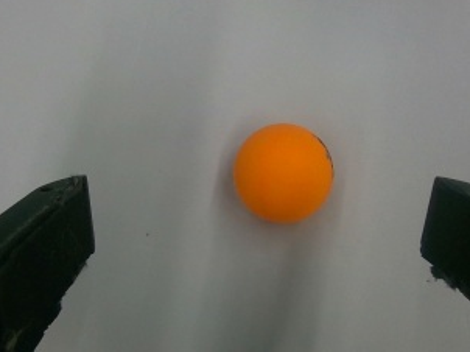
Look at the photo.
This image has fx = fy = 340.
Edge to edge, the orange ball spans 3.8 centimetres.
